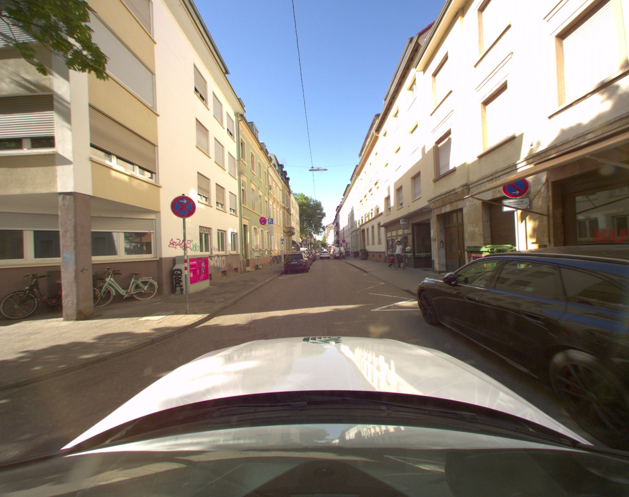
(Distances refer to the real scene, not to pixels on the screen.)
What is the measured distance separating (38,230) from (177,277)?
3.83 meters

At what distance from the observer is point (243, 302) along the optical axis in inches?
308

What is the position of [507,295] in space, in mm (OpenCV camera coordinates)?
(2166, 549, 2698)

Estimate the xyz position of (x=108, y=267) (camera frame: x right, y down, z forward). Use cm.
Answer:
(-691, 66, 773)

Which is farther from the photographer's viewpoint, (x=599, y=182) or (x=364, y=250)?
(x=364, y=250)

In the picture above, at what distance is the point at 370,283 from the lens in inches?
410

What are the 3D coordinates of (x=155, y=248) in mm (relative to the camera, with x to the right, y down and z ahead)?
(-6054, 50, 8728)

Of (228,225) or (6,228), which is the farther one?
(228,225)

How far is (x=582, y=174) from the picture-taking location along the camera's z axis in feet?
17.5

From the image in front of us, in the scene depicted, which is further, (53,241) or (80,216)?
(53,241)

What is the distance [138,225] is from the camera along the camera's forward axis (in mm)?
8419

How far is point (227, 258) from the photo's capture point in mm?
14712

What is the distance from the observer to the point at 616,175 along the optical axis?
473 cm

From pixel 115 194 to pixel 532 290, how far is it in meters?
9.43

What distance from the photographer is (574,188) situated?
5520 mm

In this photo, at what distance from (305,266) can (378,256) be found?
10.2m

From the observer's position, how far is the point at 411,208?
47.9ft

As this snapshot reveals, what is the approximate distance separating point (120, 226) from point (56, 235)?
4.99 ft

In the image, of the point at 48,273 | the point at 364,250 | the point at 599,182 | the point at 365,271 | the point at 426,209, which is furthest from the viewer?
the point at 364,250

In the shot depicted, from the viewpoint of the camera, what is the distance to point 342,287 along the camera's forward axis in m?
9.54

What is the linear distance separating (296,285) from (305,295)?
244 centimetres

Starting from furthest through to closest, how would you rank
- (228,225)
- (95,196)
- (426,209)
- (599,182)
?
(228,225)
(426,209)
(95,196)
(599,182)

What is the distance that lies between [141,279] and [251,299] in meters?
3.77
